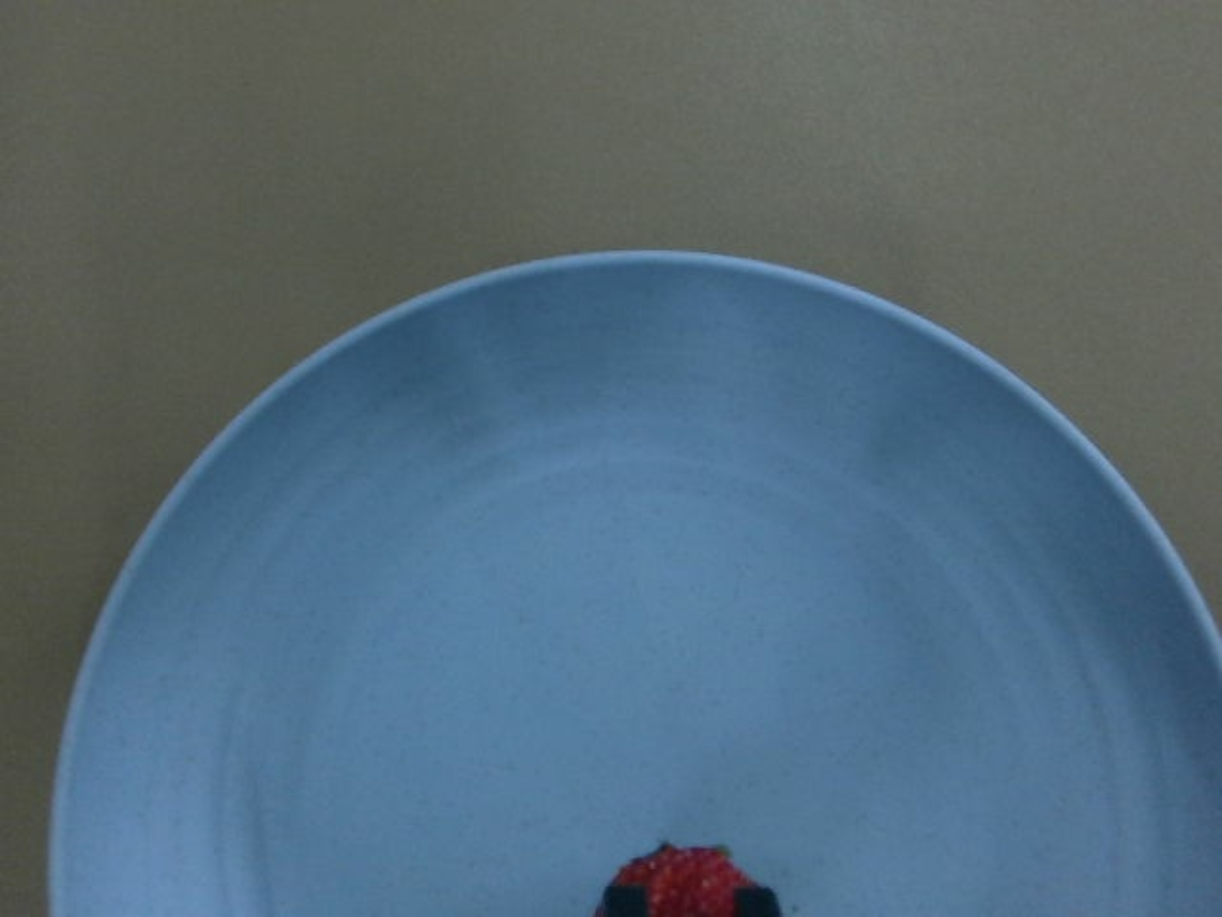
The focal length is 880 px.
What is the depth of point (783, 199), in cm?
20.2
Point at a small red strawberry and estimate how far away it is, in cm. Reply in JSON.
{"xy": [682, 885], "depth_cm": 15.7}
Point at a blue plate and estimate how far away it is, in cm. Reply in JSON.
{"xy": [575, 575], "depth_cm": 18.9}
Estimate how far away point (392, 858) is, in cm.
18.7
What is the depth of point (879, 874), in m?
0.179
